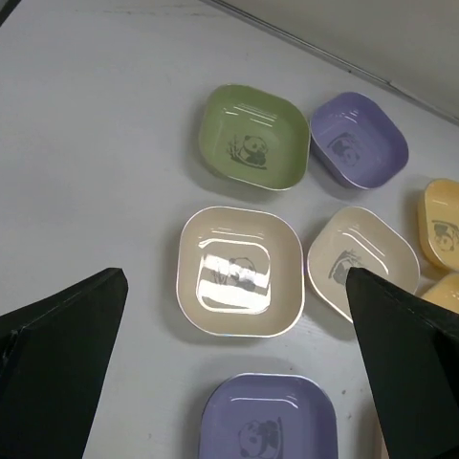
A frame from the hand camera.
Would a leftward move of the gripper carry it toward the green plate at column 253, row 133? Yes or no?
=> no
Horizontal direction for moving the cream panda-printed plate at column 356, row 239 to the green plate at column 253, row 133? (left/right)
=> left
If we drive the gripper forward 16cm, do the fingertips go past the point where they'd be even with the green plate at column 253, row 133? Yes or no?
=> no
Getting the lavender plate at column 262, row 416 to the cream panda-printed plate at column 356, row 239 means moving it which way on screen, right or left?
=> right
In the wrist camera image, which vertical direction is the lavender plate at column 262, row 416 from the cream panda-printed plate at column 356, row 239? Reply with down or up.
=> down
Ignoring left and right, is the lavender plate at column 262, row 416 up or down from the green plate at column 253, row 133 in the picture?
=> down
